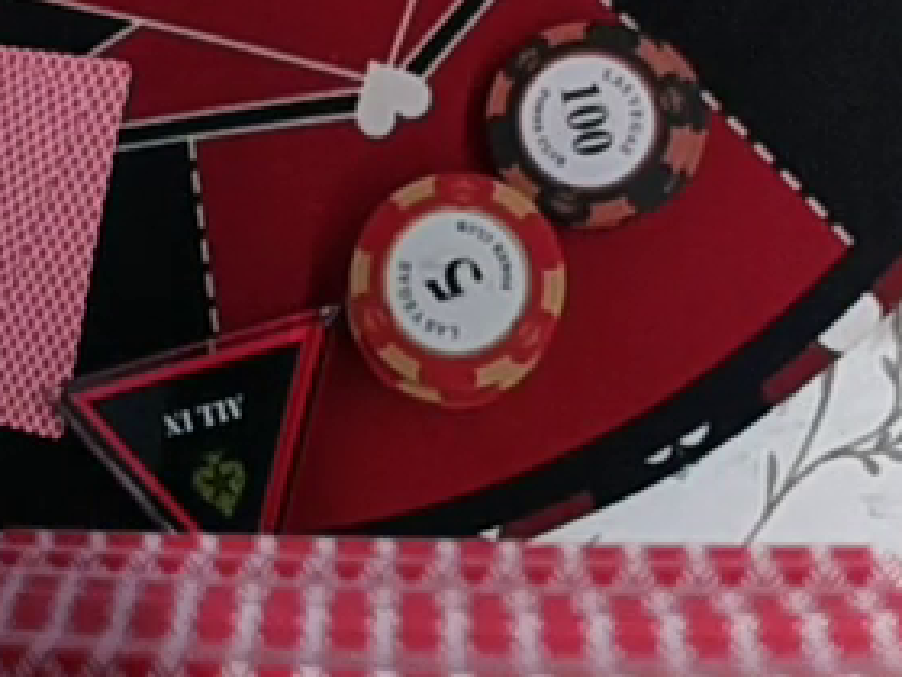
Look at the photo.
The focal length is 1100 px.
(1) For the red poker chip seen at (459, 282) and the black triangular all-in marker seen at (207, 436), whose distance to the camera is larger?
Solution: The more distant is the black triangular all-in marker.
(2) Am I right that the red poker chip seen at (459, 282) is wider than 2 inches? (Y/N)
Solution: N.
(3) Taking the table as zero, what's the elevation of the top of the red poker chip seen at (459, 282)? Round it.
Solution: It reaches 1 inch.
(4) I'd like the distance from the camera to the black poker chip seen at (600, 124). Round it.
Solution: Somewhere near 8 inches.
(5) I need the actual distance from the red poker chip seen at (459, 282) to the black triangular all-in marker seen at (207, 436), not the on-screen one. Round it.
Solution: Just about 3 inches.
